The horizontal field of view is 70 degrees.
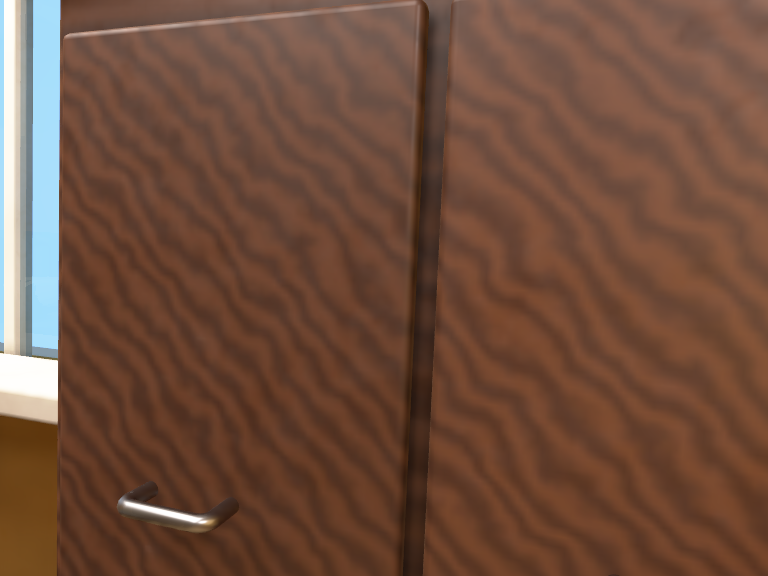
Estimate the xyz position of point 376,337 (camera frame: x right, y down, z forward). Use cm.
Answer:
(-0.7, 4.4, 48.9)

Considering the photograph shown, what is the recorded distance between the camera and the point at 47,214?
54.64 inches

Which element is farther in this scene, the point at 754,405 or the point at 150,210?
the point at 150,210

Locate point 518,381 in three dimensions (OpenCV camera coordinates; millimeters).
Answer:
(111, 77, 453)

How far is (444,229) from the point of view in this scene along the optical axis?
18.38 inches

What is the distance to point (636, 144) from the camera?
0.418m

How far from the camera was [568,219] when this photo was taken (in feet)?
1.428

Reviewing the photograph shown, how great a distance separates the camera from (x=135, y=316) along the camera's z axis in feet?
1.864

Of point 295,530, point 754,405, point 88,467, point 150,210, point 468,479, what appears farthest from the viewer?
point 88,467

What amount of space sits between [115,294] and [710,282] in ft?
1.807

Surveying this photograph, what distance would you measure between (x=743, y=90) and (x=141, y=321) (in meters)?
0.566

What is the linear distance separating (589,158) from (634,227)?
0.064m

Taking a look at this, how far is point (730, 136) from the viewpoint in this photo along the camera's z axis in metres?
0.399

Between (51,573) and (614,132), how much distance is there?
163.7cm

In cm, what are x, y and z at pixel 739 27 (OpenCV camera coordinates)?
(25.6, -18.8, 39.4)

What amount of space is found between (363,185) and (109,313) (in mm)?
310

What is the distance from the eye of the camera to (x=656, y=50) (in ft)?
1.348

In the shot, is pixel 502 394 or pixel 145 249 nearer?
pixel 502 394

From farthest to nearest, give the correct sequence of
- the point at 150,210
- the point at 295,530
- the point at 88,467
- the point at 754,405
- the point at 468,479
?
the point at 88,467 → the point at 150,210 → the point at 295,530 → the point at 468,479 → the point at 754,405

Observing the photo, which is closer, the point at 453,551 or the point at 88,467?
the point at 453,551

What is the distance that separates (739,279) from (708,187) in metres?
0.071

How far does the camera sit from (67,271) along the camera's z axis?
23.34 inches

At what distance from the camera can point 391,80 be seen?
0.474 metres
